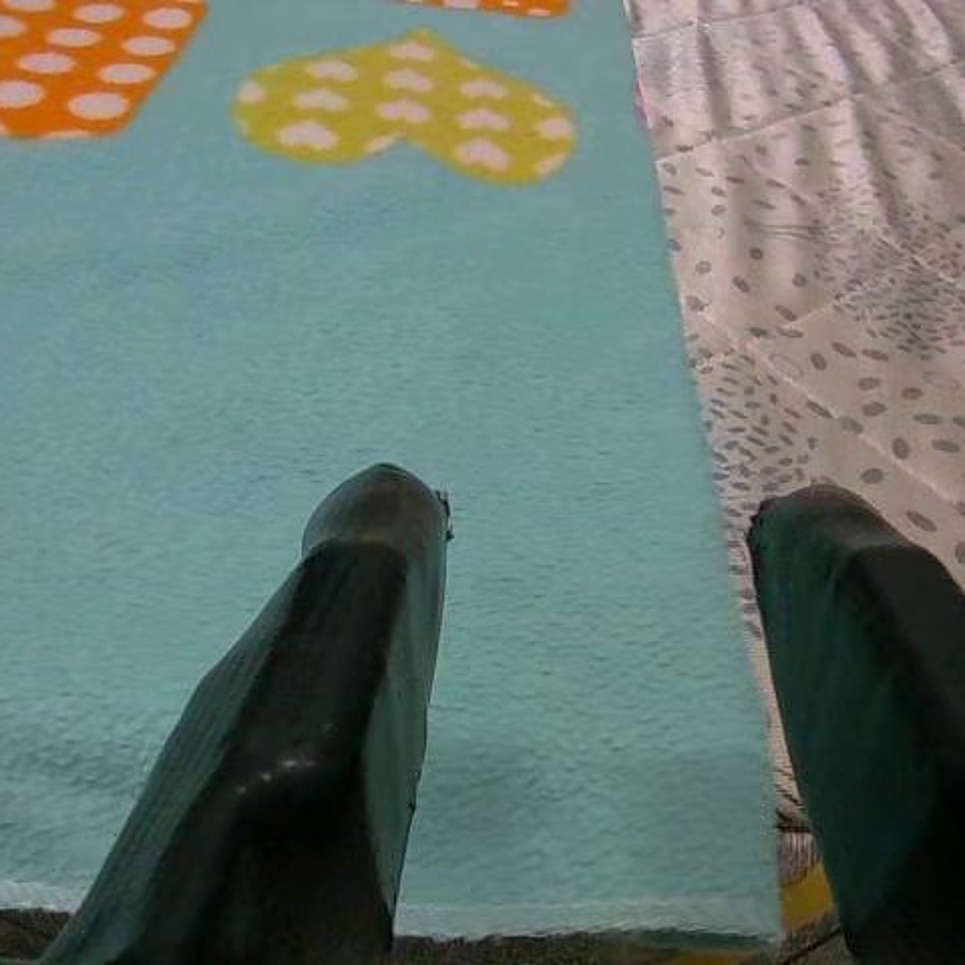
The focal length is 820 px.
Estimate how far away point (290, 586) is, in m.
0.073
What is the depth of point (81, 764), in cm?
14.8
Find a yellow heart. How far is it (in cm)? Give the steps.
Position in the image: (322, 109)
Edges: (244, 82), (570, 119)
Size in pixels = √((570 - 244)² + (119 - 82)²) = 328 px
True size ≈ 12.9 cm
Depth = focal length × true size / size in pixels = 820 × 12.9 / 328 = 32.2 cm
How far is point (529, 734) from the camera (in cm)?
16.4
